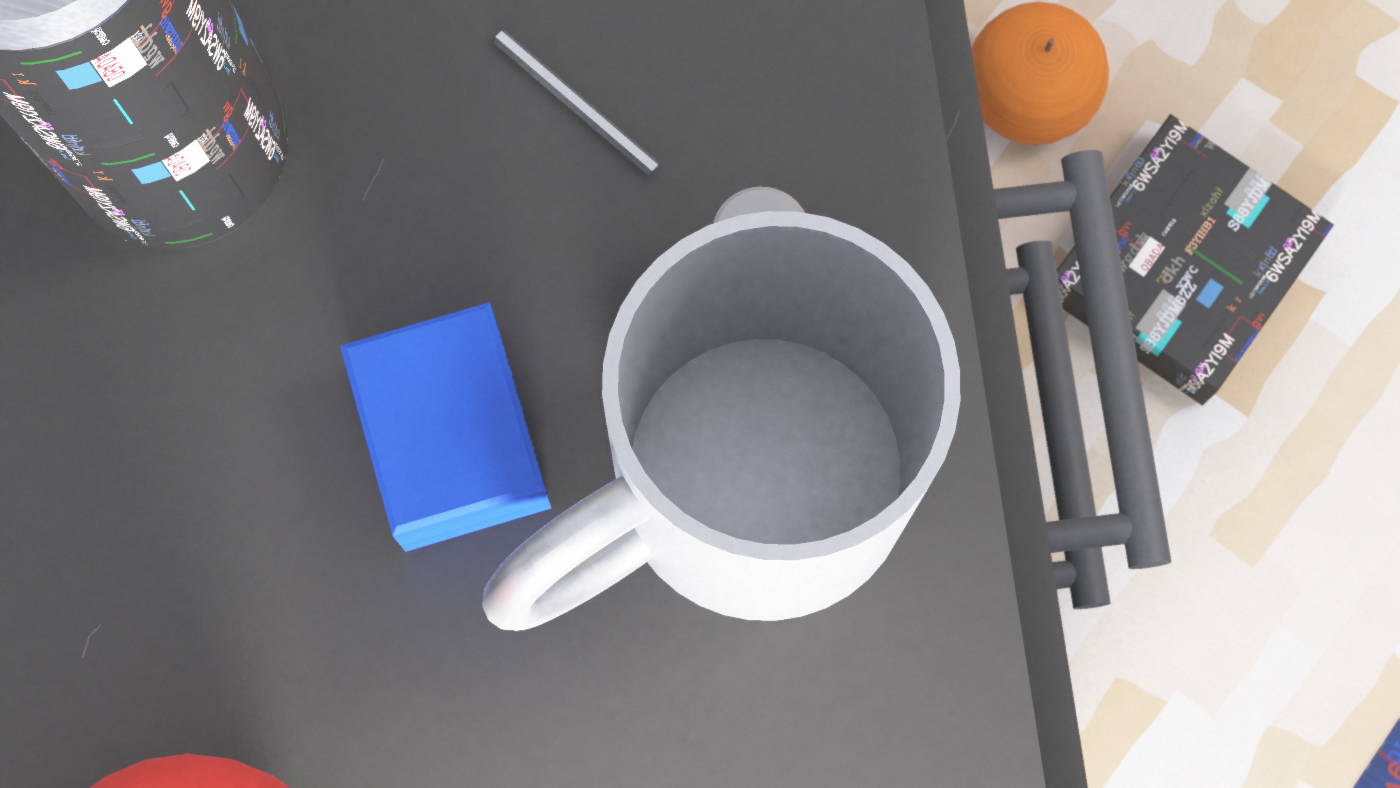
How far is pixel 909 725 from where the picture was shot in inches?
19.69

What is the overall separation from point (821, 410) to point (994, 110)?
0.451m

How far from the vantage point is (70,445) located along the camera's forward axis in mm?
513

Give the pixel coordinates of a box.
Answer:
[1200,256]

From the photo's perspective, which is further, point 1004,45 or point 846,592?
point 1004,45

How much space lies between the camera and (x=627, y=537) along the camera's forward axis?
48.1 centimetres

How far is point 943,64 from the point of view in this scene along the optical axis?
54.9cm

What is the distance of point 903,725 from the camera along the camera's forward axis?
50.0 centimetres

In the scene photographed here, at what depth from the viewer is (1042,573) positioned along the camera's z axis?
0.521 meters

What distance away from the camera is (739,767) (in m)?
0.498

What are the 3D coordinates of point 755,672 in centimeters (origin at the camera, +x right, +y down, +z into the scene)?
(1.3, 6.3, 50.3)

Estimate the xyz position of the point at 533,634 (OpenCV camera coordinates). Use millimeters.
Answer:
(-38, 55, 504)

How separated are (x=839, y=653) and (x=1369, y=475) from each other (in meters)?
0.504

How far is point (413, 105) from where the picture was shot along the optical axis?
53.2 cm

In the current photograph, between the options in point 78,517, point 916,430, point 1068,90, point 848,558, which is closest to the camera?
point 848,558

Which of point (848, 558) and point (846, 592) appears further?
point (846, 592)

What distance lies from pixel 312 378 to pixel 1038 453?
1.592 feet

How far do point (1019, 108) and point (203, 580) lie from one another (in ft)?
1.685
